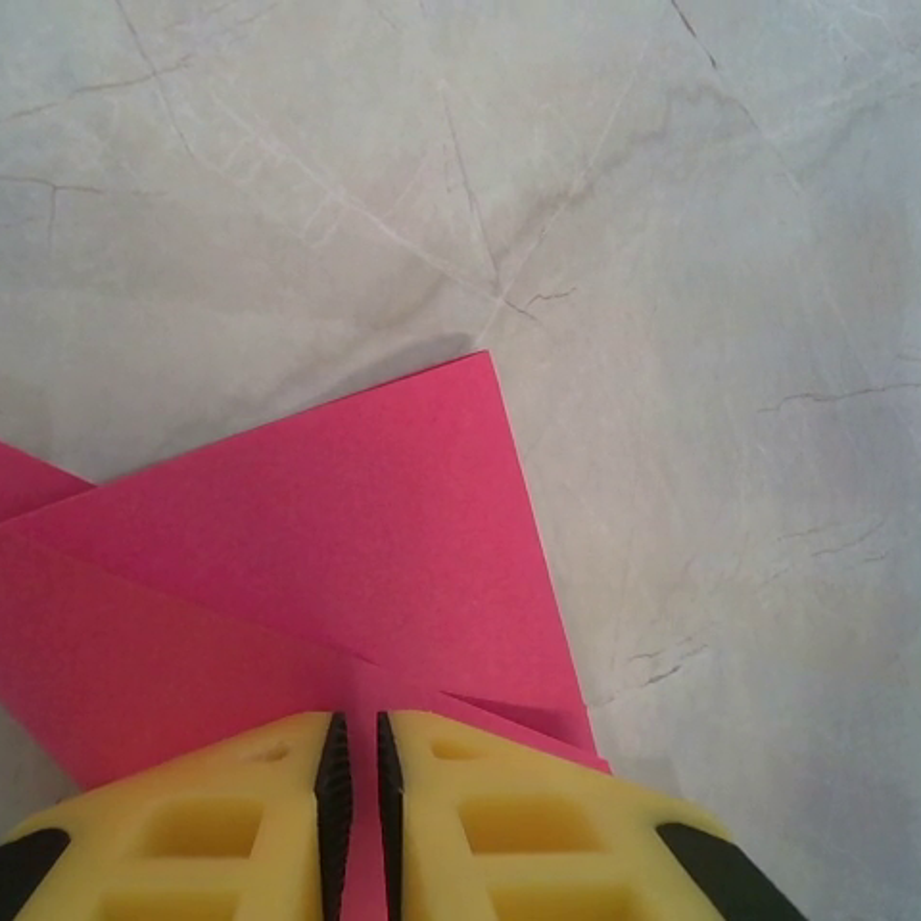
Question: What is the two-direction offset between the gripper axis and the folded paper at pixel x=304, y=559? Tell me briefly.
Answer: Go 0.3in to the left and 0.9in up.

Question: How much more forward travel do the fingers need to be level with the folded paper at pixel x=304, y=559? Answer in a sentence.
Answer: Along the tool axis, the folded paper at pixel x=304, y=559 sits beyond the tool tip by 0.3in.

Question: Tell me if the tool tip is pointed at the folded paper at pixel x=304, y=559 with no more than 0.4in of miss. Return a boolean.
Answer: False

